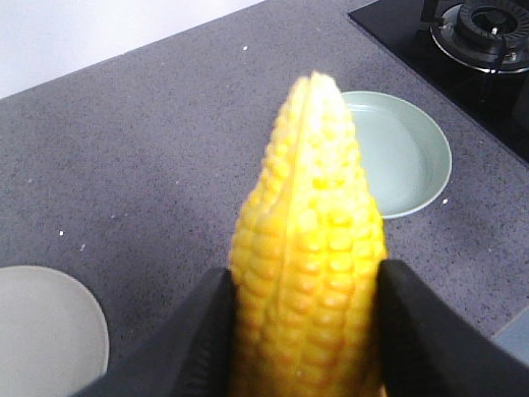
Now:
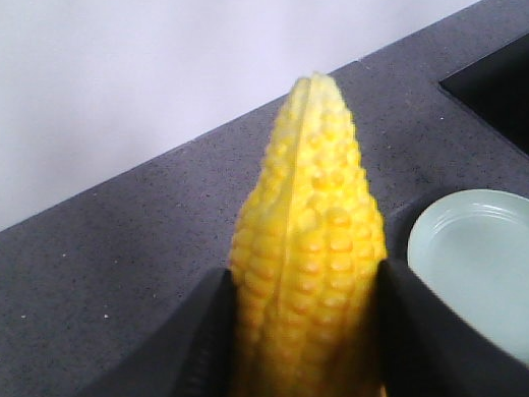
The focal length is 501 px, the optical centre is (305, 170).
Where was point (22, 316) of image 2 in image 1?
out of view
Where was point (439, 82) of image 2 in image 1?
[349, 14]
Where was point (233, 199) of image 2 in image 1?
[151, 98]
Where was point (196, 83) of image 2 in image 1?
out of view
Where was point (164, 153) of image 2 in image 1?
[96, 62]
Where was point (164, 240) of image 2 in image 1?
[87, 126]
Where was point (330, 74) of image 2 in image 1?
[252, 6]
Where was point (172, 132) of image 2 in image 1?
[101, 43]
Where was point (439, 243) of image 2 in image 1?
hidden
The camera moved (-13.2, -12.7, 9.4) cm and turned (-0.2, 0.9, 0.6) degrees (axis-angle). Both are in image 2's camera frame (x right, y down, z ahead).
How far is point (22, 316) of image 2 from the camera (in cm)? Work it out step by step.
Match in image 1: out of view, so can't triangulate
Depth ≈ 47.4 cm
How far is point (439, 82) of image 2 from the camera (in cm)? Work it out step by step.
Match in image 1: (349, 14)
Lens distortion: small
Without the rotation = (349, 14) rotated by (0.2, -0.9, -0.6) degrees = (339, 12)
Parallax in x = 339 - 439 = -100 px
Pixels from centre = 339 - 305 = 34 px
Depth = (focal length * move right - pixels from centre * move ahead) / parallax = (501 * (-13.2) - 34 * 9.4) / (-100) = (-6613.2 - 319.6) / (-100) = -6932.8 / (-100) = 69.3 cm
